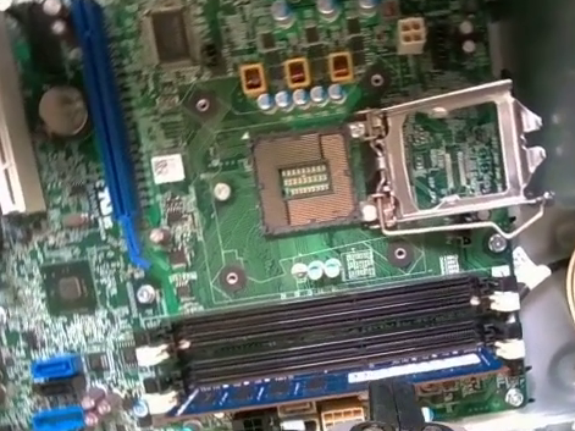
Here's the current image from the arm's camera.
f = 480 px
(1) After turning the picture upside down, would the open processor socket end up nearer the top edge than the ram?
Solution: no
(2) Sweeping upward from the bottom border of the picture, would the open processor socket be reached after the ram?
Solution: yes
